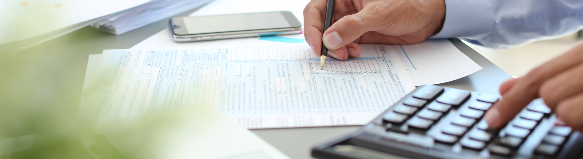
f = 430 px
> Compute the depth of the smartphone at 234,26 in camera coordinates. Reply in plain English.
The picture puts the smartphone at 234,26 at a depth of 0.466 metres.
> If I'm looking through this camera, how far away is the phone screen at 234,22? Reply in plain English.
From where the picture was taken, the phone screen at 234,22 is about 0.478 metres away.
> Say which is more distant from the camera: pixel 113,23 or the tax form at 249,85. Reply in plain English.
When pixel 113,23 and the tax form at 249,85 are compared by camera distance, the farther is pixel 113,23.
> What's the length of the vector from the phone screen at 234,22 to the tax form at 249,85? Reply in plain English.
Straight-line distance, the phone screen at 234,22 to the tax form at 249,85: 0.162 metres.
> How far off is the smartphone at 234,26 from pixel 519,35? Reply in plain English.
Between pixel 519,35 and the smartphone at 234,26, the distance is 0.322 metres.
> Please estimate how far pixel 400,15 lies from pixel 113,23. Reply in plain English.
The vector from pixel 400,15 to pixel 113,23 has a length of 0.301 metres.
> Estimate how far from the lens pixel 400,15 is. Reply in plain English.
Seen from the camera, pixel 400,15 lies at a depth of 0.413 metres.
